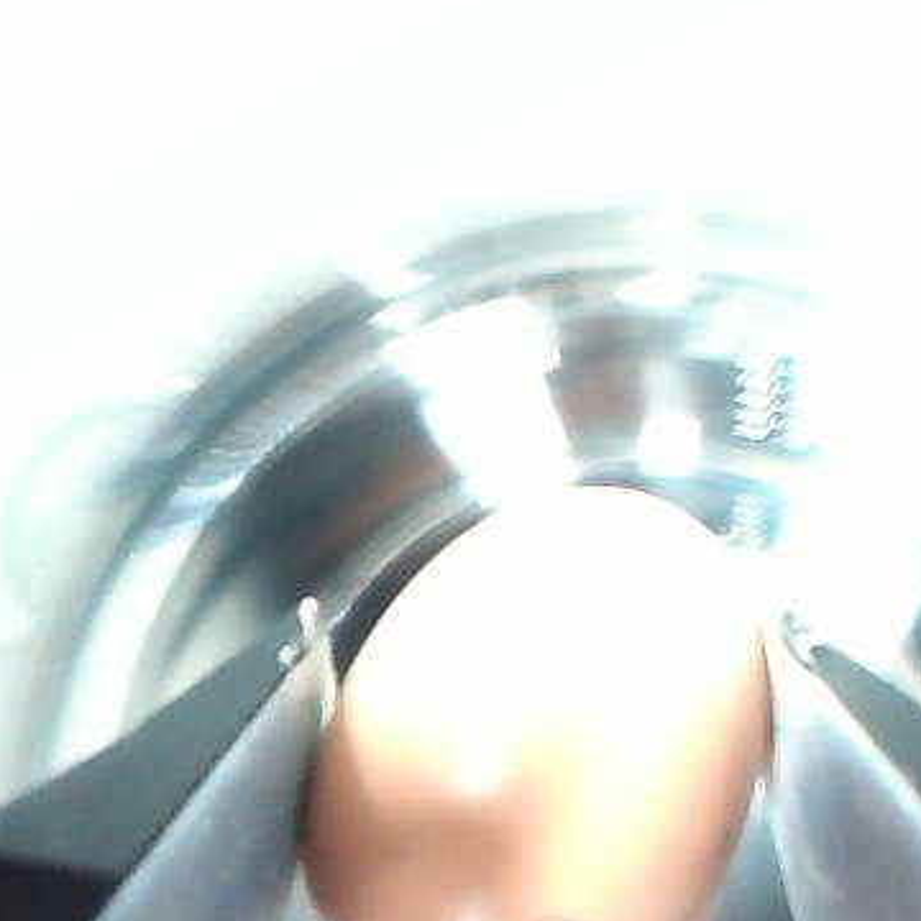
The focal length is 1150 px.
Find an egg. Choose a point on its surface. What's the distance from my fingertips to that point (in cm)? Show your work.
Where the fingertips would meet: at (541, 633), depth ~ 13.4 cm
Egg: at (541, 753), depth ~ 10.6 cm
Forward = object depth - fingertip depth = 10.6 - 13.4 = -2.8 cm
Right of the fingertips ~ 0.0 cm
Down from the fingertips ~ 0.5 cm
Total distance = sqrt(forward**2 + right**2 + down**2) = sqrt((-2.8)**2 + 0.0**2 + 0.5**2) = 2.8 cm
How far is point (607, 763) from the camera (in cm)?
10.6
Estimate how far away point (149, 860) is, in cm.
9.1
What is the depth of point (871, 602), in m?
0.275
